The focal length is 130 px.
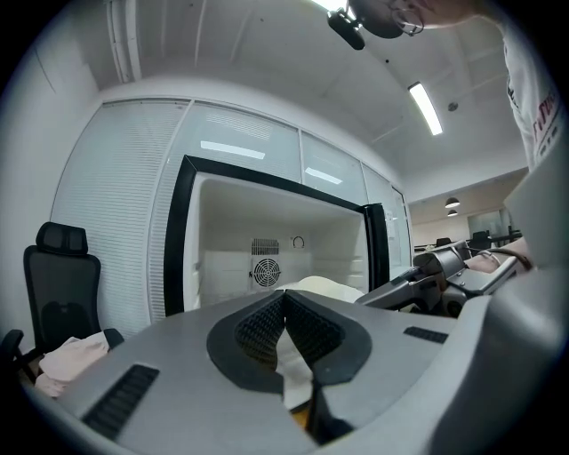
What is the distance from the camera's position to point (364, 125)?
2.024 meters

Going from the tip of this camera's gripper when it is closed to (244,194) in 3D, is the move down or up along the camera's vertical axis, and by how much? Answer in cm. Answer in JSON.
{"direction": "up", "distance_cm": 9.9}

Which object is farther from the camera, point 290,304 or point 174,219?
point 174,219

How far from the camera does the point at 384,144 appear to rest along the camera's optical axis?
226.6 centimetres

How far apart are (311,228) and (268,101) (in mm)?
1536

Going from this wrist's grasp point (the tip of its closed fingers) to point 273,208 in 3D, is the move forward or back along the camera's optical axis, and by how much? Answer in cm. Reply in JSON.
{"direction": "forward", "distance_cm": 13.3}

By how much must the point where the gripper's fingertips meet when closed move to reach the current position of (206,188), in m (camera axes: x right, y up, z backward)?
(-0.106, 0.101, -0.044)

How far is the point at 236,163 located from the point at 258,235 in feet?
2.408

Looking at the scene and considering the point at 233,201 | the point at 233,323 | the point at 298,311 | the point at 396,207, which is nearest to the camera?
the point at 233,323

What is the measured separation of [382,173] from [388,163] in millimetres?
780

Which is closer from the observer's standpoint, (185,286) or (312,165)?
(185,286)

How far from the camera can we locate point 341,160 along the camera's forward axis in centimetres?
146.5

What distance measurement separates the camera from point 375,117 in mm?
1759

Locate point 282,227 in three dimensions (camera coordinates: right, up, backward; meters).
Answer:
(-0.005, -0.004, -0.411)

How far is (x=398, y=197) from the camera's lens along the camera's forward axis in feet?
7.834

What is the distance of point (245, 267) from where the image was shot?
0.342m

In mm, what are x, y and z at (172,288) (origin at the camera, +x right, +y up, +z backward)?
(-112, -63, -105)

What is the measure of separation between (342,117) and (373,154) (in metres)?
0.882

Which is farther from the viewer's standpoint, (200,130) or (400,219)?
(400,219)

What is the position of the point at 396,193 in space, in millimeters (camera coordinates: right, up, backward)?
(2459, 713, -2375)

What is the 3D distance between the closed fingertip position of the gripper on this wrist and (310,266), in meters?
0.359

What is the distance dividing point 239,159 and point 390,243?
2.267 meters

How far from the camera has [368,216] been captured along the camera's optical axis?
310 millimetres

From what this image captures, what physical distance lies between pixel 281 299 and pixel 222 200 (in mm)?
163

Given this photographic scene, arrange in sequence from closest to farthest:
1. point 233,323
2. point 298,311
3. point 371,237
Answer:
point 233,323, point 298,311, point 371,237

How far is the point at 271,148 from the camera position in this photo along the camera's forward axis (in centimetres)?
102.9

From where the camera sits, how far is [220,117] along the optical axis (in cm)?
86.7
